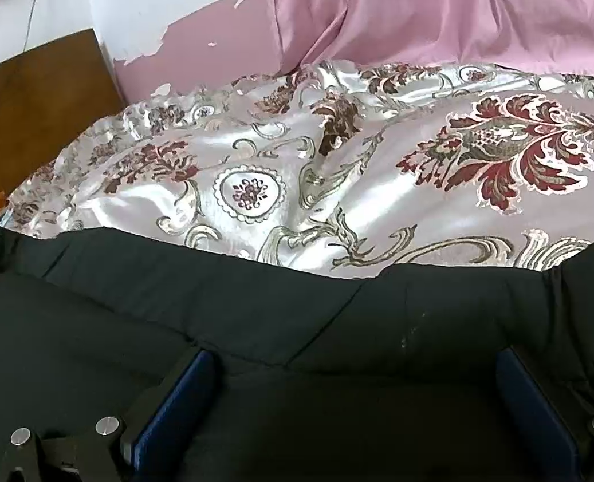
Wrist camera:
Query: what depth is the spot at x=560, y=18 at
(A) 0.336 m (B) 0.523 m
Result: (B)
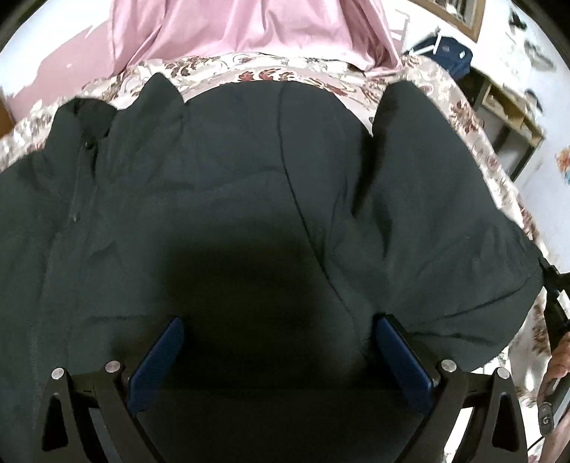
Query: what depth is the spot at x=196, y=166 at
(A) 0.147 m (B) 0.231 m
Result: (A)
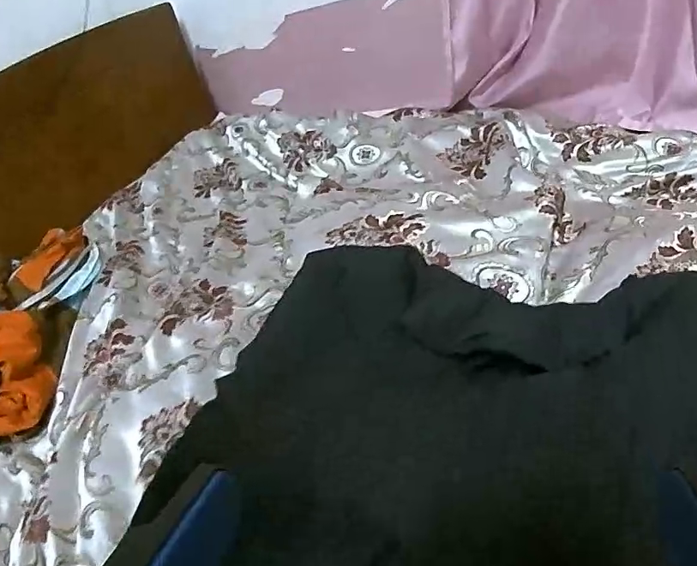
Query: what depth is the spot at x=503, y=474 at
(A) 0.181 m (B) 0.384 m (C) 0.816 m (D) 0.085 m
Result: (B)
